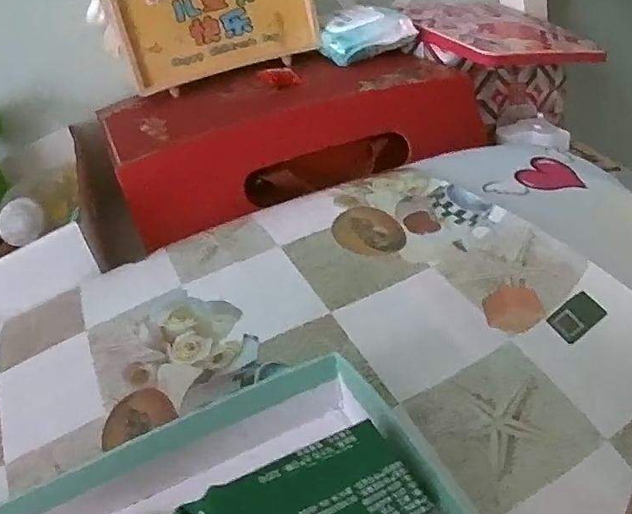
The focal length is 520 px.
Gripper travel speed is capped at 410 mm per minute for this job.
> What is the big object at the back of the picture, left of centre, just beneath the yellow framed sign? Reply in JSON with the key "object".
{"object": "red box with an oval handle slot"}
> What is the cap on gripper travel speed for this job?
410 mm per minute
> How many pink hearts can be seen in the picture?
Just one
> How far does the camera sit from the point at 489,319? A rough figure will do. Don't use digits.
nine inches
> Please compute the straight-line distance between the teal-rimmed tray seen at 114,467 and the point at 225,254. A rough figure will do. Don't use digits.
six inches
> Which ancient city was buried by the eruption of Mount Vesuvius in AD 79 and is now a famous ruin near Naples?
Pompeii was buried by that eruption.
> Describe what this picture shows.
A table with a checked, flower-and-starfish patterned cover holds an open pale box with a green item inside, and a red box and other household things stand behind it.
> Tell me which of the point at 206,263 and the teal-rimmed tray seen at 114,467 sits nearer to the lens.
the teal-rimmed tray seen at 114,467
